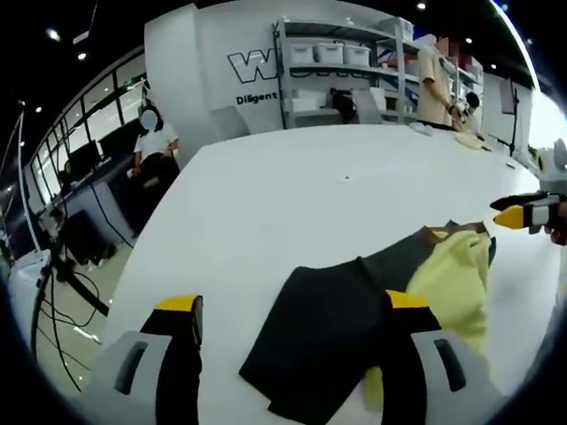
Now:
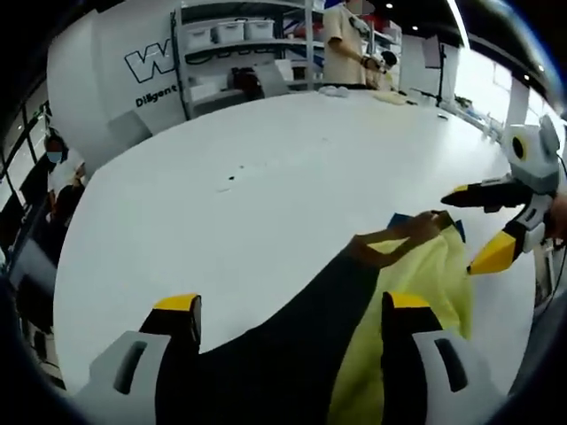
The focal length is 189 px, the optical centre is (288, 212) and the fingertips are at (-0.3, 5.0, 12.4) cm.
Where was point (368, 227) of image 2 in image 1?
[431, 223]
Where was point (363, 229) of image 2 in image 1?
[429, 224]
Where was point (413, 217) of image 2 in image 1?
[461, 225]
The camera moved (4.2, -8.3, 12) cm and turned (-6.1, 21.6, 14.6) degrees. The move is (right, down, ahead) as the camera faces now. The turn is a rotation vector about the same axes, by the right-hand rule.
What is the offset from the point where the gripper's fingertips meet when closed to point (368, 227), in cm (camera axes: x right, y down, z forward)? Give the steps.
In image 1: (431, 223)
Lens distortion: too large to triangulate
Estimated depth ≈ 21.2 cm
Right of the camera ≈ 9.6 cm
Down from the camera ≈ 1.8 cm
Offset = (right, down, depth) - fingertips = (9.6, 1.8, 21.2) - (-0.3, 5.0, 12.4) = (9.9, -3.2, 8.8) cm
Between the fingers? no
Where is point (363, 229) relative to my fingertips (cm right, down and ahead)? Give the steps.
In image 1: (429, 224)
Lens distortion: too large to triangulate
Estimated depth ≈ 20.9 cm
Right of the camera ≈ 8.9 cm
Down from the camera ≈ 2.1 cm
Offset = (right, down, depth) - fingertips = (8.9, 2.1, 20.9) - (-0.3, 5.0, 12.4) = (9.2, -2.9, 8.5) cm
Between the fingers? no
